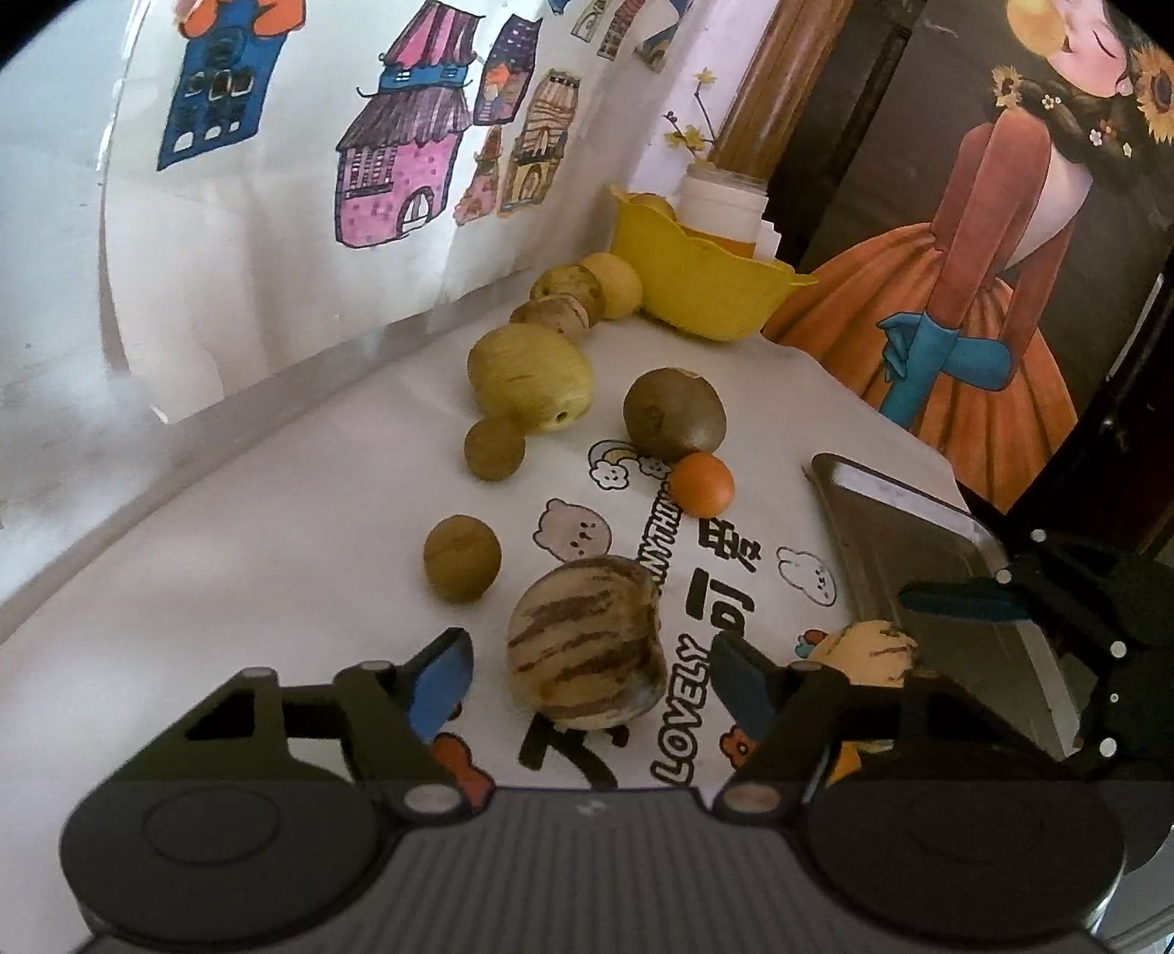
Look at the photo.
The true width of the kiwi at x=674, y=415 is 53mm.
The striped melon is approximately 41mm in width.
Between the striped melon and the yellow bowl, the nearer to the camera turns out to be the striped melon.
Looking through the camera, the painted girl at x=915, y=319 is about 718mm away.
